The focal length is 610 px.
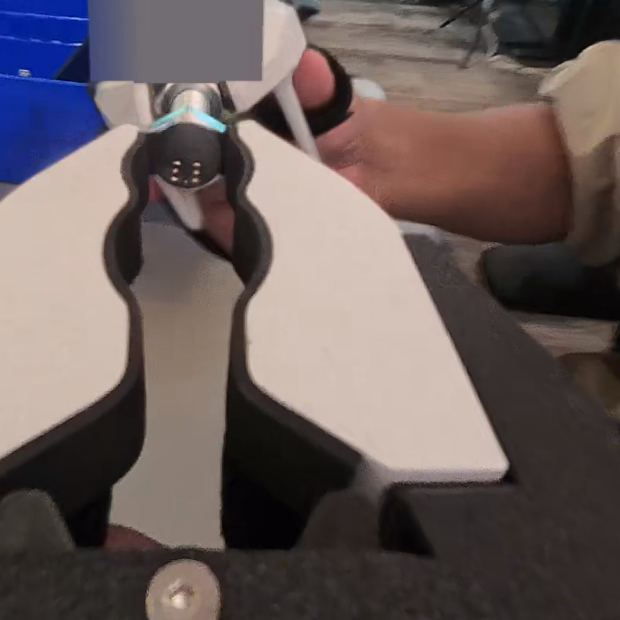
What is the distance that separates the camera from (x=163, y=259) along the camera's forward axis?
1.396 ft

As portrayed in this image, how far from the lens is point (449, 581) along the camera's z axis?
0.060 metres

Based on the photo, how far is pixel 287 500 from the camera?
8.1 cm

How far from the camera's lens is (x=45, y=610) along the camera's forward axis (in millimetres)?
52

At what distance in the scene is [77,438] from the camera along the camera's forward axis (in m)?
0.068

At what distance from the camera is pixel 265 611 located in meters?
0.055

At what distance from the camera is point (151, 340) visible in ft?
1.216

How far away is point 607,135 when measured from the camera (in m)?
0.407

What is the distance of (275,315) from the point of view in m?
0.083
